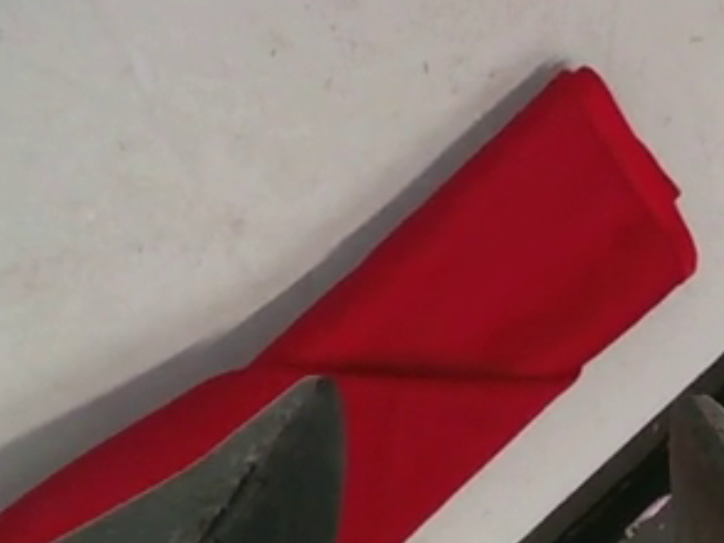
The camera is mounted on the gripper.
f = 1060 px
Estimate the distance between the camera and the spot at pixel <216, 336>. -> About 32.6 cm.
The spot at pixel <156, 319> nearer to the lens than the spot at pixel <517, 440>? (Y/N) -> Y.
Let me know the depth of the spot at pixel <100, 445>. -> About 30.0 cm.
